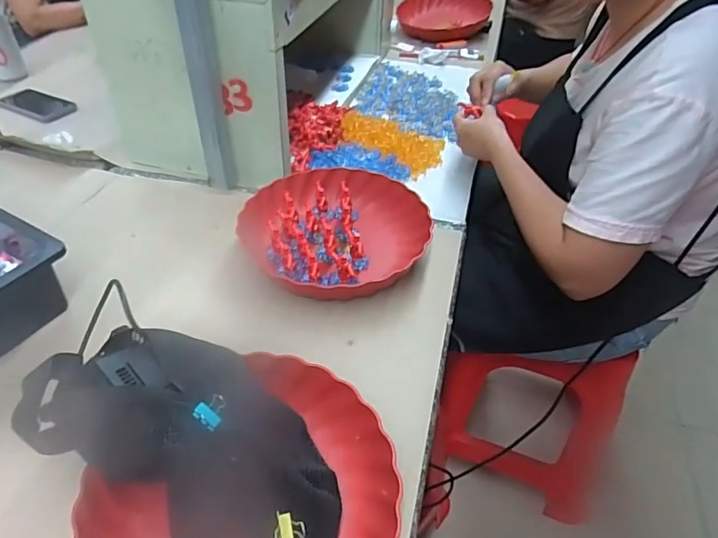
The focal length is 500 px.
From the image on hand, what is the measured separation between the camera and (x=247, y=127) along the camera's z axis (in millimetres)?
720

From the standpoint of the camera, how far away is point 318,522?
40.3cm

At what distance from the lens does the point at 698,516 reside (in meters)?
1.204

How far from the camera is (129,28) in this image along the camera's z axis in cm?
67.0

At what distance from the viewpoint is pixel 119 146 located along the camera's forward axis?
0.841 metres

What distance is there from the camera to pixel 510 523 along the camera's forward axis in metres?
1.152

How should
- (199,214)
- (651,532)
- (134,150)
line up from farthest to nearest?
(651,532), (134,150), (199,214)

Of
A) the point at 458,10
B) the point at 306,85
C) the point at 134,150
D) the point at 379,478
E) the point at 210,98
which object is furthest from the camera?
the point at 458,10

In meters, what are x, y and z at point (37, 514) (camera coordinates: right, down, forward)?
(-0.271, 0.207, 0.400)

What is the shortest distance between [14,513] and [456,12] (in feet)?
4.616

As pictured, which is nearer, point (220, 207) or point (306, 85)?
point (220, 207)

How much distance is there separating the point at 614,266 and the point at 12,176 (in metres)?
0.889

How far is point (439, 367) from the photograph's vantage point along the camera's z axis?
1.746 ft

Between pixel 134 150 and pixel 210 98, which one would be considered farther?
pixel 134 150

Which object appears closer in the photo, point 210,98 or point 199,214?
point 210,98

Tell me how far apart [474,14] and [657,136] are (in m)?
0.958

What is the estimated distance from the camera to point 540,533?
1119 millimetres

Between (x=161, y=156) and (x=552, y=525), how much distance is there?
1.094m

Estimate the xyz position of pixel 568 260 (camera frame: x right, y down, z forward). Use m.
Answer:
(0.249, -0.011, 0.613)

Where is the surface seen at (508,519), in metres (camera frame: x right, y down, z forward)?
(0.337, 0.569, 1.154)

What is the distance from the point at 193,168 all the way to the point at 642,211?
63.7 centimetres

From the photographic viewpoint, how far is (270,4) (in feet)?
1.954

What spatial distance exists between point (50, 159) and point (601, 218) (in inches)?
33.84
